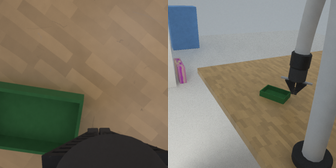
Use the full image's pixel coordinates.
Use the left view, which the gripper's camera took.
Query: What's the camera depth reading for the spot at pixel (163, 86)? A rough figure will do.
Result: approximately 0.15 meters
Query: What's the camera depth reading for the tray seen at (27, 117)? A rough figure will do.
Result: approximately 0.16 meters
Query: What's the camera depth reading for the spot at pixel (66, 15)? A rough figure will do.
Result: approximately 0.14 meters
Query: What's the camera depth reading for the spot at pixel (63, 62)? A rough figure will do.
Result: approximately 0.15 meters
Query: What's the camera depth reading for the spot at pixel (127, 62)? A rough figure will do.
Result: approximately 0.14 meters
Query: What's the camera depth reading for the spot at pixel (128, 97)? A rough figure will do.
Result: approximately 0.15 meters
